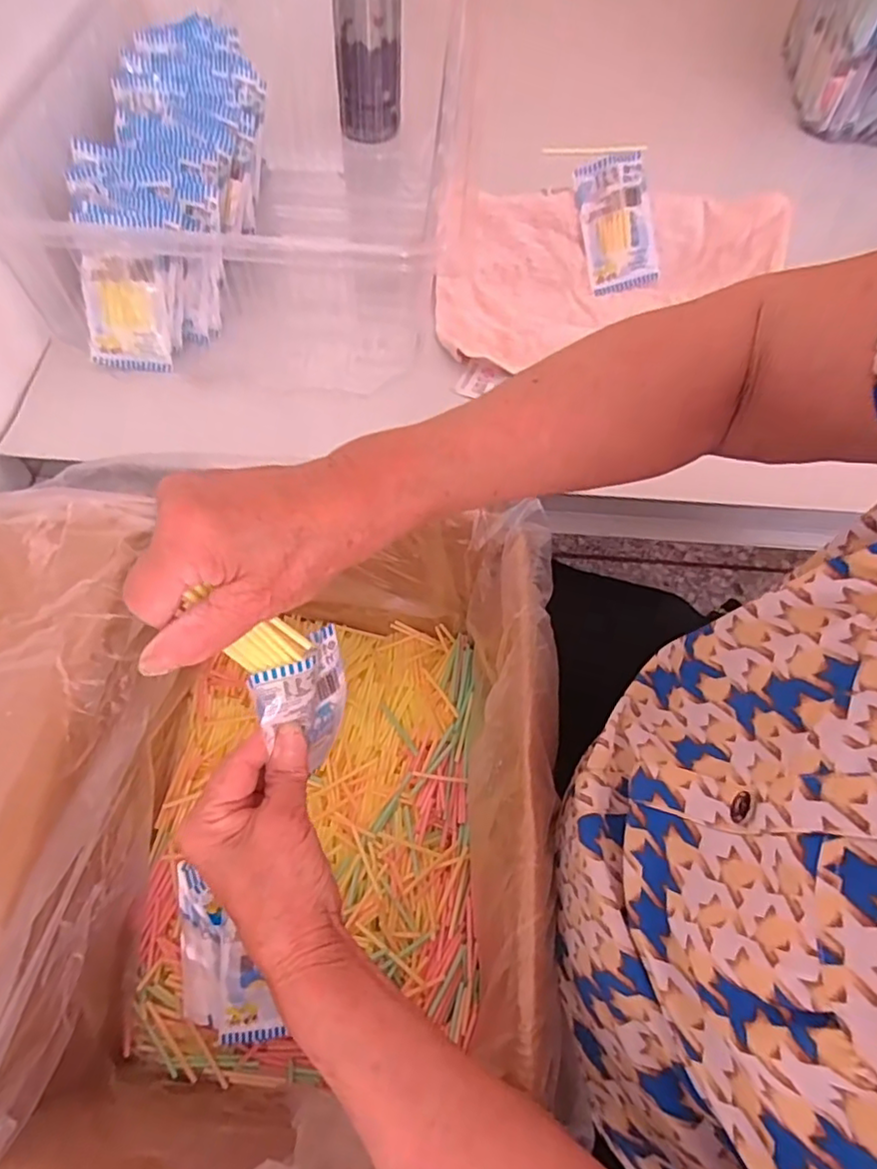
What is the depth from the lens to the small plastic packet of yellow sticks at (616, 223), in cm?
53.3
